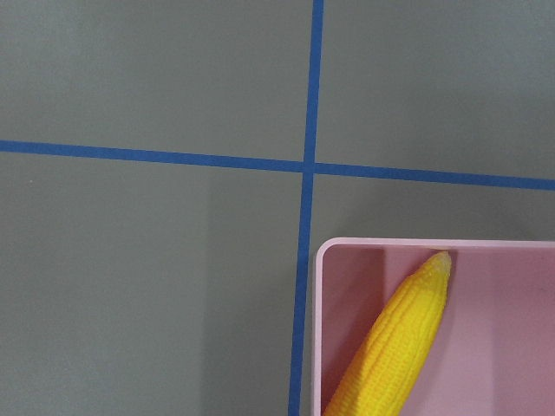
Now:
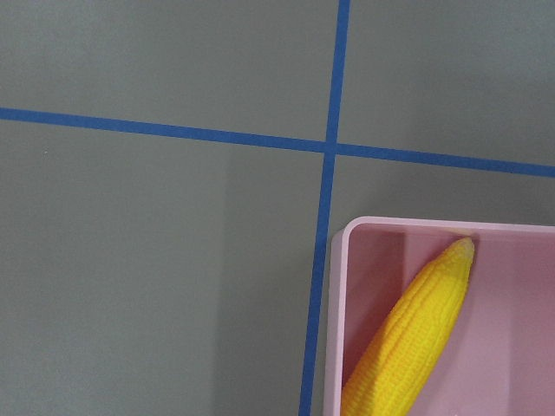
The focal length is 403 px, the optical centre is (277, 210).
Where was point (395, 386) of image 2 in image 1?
[378, 400]
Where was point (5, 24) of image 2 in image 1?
out of view
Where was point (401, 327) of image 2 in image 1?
[382, 342]
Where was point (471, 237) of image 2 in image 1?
[448, 251]
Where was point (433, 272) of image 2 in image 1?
[411, 286]
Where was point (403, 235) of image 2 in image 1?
[382, 250]
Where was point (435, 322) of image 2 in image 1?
[414, 336]
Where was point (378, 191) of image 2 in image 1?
[357, 207]
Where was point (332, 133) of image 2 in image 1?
[310, 154]
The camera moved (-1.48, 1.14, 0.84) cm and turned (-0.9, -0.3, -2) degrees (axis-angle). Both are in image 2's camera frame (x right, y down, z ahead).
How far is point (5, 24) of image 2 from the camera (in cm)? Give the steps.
Match in image 1: out of view, so can't triangulate
Estimated depth ≈ 35.4 cm
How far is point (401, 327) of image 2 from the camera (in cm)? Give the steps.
Match in image 1: (382, 342)
Lens distortion: small
Corrected for the turn = (382, 342) rotated by (0.9, 0.3, 2) degrees = (379, 339)
Parallax in x = 379 - 401 = -22 px
Pixels from centre = 379 - 277 = 102 px
Depth = (focal length · move right - pixels from centre · move ahead) / parallax = (403 · (-1.48) - 102 · 0.84) / (-22) = (-596.44 - 85.68) / (-22) = -682.12 / (-22) = 31.0 cm
